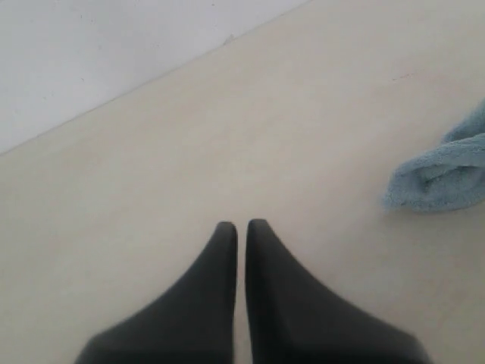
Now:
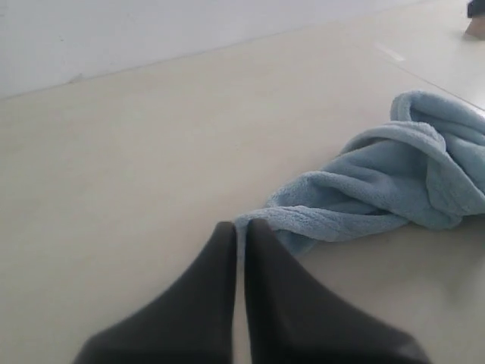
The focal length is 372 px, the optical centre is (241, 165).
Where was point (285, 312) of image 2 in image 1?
on the gripper
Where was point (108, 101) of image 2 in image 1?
[260, 55]
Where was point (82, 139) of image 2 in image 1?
[244, 95]
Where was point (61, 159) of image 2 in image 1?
[229, 116]
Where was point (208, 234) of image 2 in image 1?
[375, 174]
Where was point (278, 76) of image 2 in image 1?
out of view
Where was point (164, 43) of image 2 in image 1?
out of view
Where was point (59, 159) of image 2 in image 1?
[228, 116]
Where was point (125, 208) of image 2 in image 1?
[290, 154]
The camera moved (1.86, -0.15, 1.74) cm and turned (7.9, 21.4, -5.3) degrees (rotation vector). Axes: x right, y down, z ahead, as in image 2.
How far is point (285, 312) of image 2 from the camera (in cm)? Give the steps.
Match in image 1: it moves with the camera, so can't triangulate
Depth by eye ~ 6.5 cm
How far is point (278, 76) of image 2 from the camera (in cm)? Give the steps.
Match in image 1: out of view, so can't triangulate
Depth by eye ~ 64.7 cm
